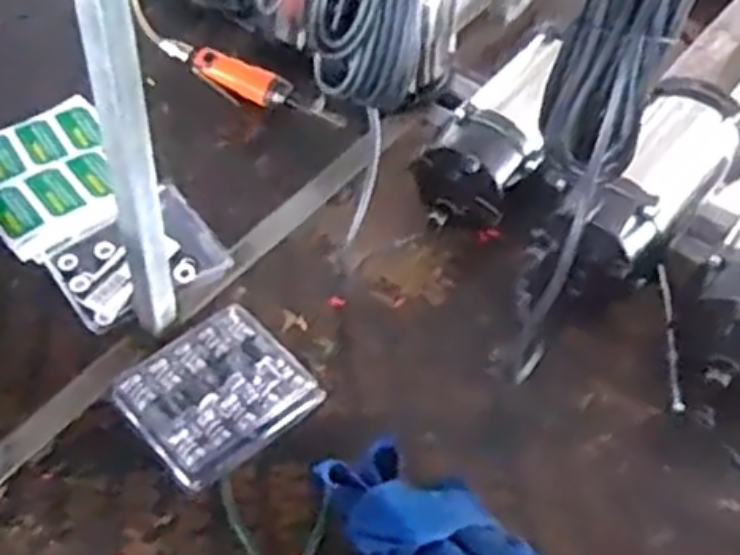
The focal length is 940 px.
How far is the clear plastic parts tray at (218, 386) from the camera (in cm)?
93.6
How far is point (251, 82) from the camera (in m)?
1.214
